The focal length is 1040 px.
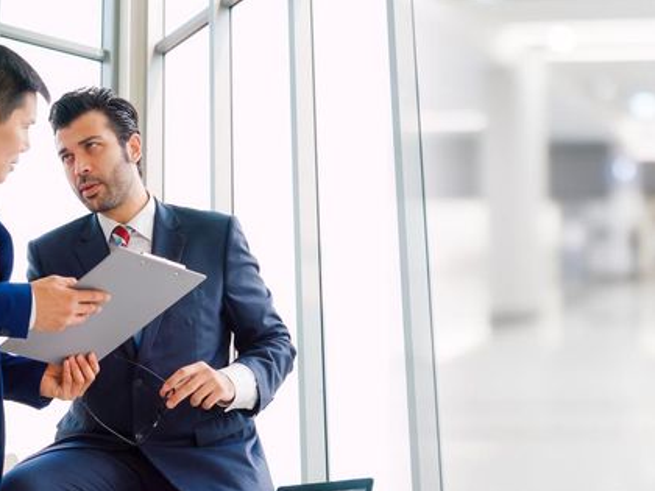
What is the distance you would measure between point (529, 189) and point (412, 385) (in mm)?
1062

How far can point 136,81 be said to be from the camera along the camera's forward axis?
5572mm

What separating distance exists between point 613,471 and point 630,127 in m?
0.60

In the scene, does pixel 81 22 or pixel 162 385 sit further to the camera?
pixel 81 22

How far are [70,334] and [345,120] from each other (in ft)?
6.37

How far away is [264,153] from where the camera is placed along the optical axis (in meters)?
4.36

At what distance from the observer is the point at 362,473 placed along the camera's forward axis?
11.9ft

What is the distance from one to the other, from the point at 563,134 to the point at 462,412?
776 mm

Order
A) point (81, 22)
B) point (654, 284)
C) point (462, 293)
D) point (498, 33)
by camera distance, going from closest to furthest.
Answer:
point (654, 284), point (498, 33), point (462, 293), point (81, 22)

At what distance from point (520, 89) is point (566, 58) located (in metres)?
0.17

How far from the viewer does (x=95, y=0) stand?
18.5ft

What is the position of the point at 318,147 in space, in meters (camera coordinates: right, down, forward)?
(-0.03, -0.36, 3.82)

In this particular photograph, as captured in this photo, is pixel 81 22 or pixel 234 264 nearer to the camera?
pixel 234 264

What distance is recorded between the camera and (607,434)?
5.82 feet

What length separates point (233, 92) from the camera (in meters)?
4.71

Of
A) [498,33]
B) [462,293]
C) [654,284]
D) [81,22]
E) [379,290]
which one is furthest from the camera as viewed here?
[81,22]

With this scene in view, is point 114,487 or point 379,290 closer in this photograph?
point 114,487

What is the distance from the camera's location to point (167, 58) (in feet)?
18.5

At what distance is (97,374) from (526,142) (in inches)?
38.6

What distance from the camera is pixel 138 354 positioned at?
2164mm

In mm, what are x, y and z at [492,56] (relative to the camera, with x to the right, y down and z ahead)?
(322, -370, 2013)

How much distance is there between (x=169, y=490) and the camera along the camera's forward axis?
6.92 ft

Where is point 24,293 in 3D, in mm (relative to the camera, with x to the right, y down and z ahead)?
(-488, 78, 1742)
